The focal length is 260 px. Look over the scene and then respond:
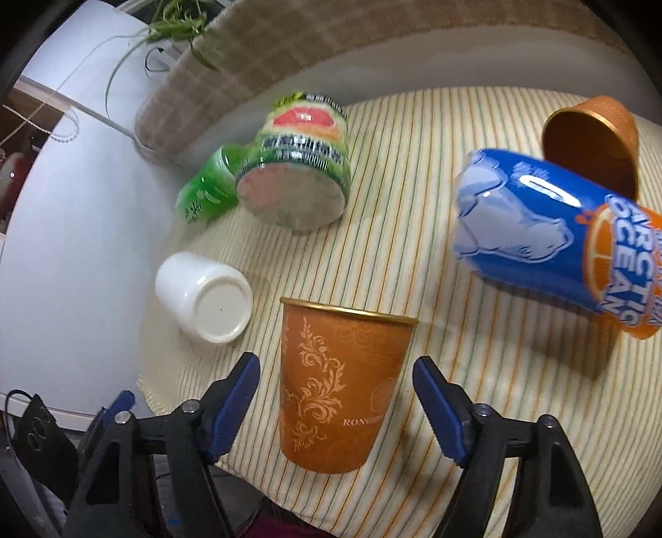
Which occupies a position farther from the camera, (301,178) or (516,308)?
(301,178)

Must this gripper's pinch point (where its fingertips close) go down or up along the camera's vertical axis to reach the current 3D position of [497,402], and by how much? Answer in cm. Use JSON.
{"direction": "down", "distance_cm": 2.6}

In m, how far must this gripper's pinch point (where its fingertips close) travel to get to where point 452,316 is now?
0.07

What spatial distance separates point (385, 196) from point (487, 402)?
0.16 metres

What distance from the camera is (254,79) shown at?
9.47 inches

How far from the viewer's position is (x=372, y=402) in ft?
0.34

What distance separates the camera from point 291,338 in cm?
11.0

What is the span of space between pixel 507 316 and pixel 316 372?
108 mm

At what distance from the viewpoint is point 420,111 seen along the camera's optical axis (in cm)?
19.0

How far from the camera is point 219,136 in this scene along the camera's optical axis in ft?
1.22

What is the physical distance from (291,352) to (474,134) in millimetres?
208

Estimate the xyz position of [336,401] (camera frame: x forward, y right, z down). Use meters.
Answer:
(0.099, 0.001, 0.048)

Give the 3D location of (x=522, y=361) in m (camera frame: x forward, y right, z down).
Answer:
(0.106, 0.104, 0.040)

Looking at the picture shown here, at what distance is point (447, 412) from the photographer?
73mm

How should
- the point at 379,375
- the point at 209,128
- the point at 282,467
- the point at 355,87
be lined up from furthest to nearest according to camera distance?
1. the point at 209,128
2. the point at 355,87
3. the point at 282,467
4. the point at 379,375

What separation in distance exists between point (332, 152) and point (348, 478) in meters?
0.22

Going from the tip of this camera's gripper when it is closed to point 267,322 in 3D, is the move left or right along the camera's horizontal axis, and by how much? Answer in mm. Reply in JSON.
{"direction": "left", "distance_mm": 57}

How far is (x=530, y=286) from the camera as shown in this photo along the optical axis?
9.2cm

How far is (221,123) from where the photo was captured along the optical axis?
335mm

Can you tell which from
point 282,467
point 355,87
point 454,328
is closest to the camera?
point 454,328

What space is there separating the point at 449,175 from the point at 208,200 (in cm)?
26.8

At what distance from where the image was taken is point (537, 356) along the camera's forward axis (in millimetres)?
102

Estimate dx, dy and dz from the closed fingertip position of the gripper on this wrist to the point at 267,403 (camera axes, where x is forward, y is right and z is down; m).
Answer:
(0.058, -0.054, 0.058)

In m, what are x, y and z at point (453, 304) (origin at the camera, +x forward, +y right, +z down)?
(0.137, 0.071, 0.010)

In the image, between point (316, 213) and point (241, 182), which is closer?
point (241, 182)

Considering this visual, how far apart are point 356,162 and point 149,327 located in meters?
0.43
